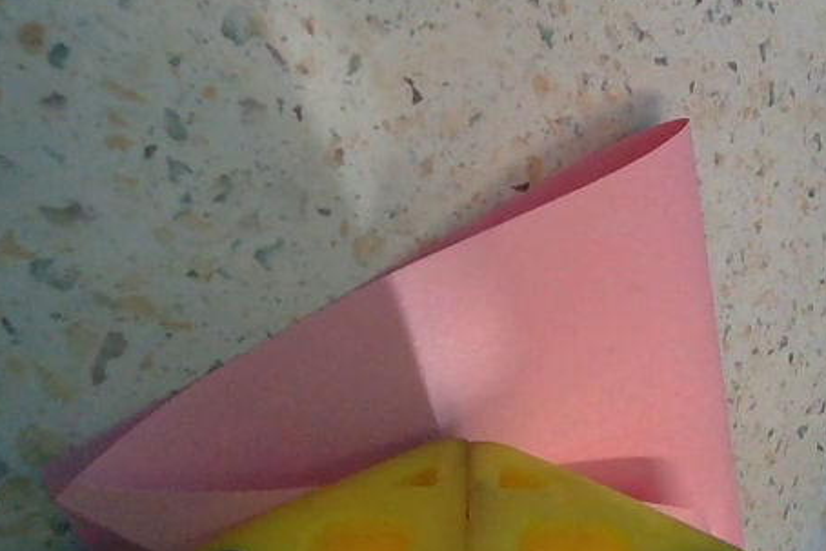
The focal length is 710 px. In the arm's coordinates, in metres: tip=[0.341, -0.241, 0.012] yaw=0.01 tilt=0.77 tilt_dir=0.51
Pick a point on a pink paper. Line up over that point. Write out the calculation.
Pink paper: pixel (566, 315)
Going straight down, the gripper lands at: (454, 475)
Error right in the picture: about 0.018 m
Error up in the picture: about 0.019 m
Picture right, in the arm's axes = (cos(yaw), sin(yaw)) = (cos(0.01), sin(0.01)) = (1.000, 0.010)
Picture up, in the arm's axes = (-sin(yaw), cos(yaw)) = (-0.010, 1.000)
Move = error right * picture right + error up * picture up = 0.018 * (1.000, 0.010) + 0.019 * (-0.010, 1.000) = (0.018, 0.019) m
Target = tip + move = (0.341, -0.241) + (0.018, 0.019) = (0.359, -0.222) m
Distance to move = sqrt(0.018^2 + 0.019^2) = 0.026 m
Already lined up (within 0.02 m)? 0.026 >= 0.02, so no
